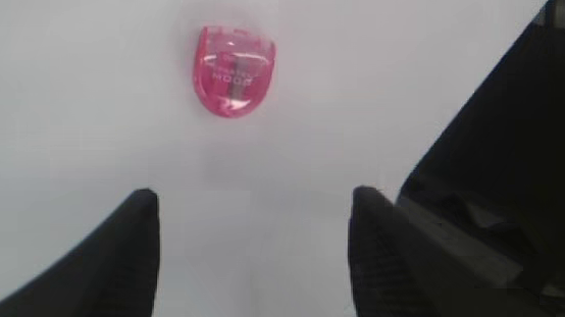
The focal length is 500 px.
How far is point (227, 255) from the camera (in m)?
0.251
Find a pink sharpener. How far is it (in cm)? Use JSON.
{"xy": [233, 68], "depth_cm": 22.5}
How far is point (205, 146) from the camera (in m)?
0.245
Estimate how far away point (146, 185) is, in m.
0.244
